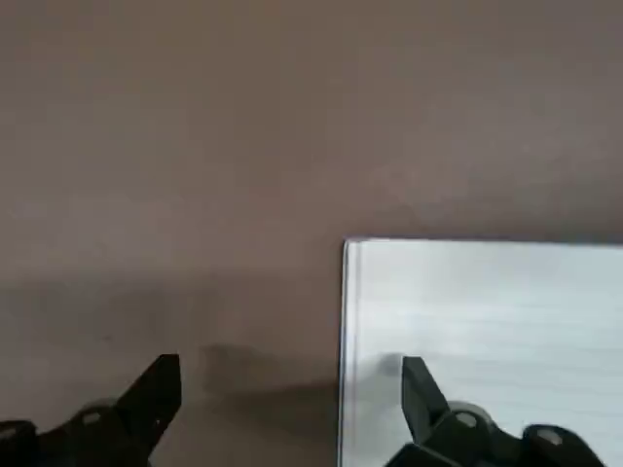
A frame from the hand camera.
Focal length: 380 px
the depth at the notebook @ [513, 325], in mm? A rough figure will do. Number only.
159
The notebook @ [513, 325] — how much sideways and how much up or down to line up, in mm? A rough figure will do. Number only. Use signs: + is right and down.
+93, -13
